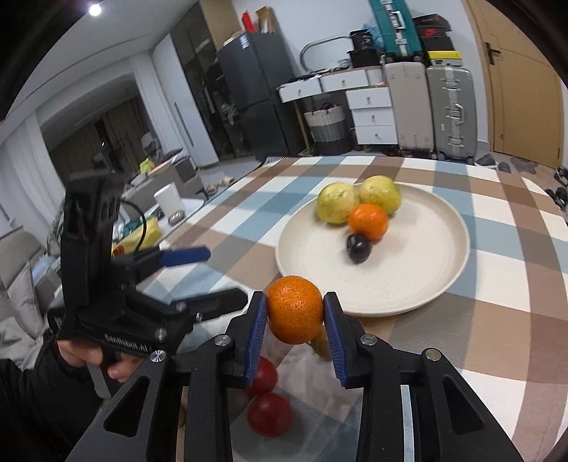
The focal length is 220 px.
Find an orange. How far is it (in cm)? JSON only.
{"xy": [294, 300], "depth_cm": 11.2}
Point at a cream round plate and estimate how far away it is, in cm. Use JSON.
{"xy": [422, 252], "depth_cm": 18.8}
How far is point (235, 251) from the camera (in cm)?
28.9
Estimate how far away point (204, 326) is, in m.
0.201
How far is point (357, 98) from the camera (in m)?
1.341
